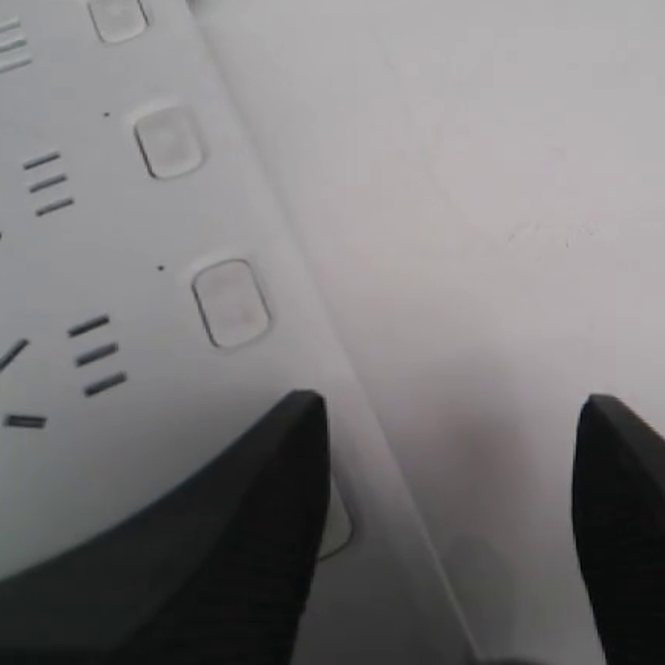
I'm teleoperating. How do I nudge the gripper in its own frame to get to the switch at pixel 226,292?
4.1 centimetres to the left; 2.2 centimetres up; 3.0 centimetres forward
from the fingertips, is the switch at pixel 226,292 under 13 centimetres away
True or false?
true
